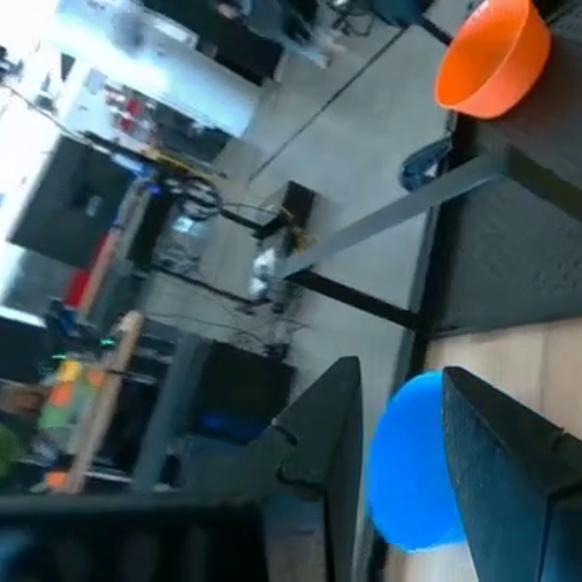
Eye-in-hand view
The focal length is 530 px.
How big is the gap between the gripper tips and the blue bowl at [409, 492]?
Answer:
31.4 cm
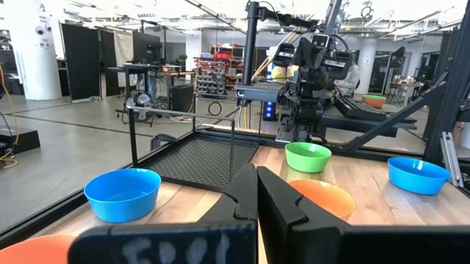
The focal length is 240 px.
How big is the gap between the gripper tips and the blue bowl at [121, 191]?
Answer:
38.3 cm
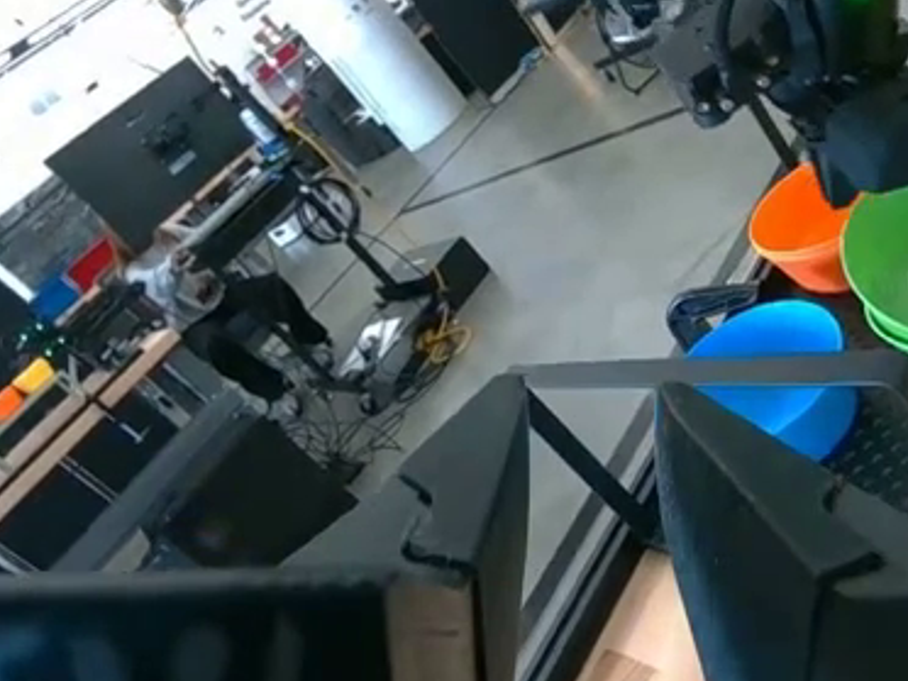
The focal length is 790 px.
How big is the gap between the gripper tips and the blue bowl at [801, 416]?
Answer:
34.3 cm
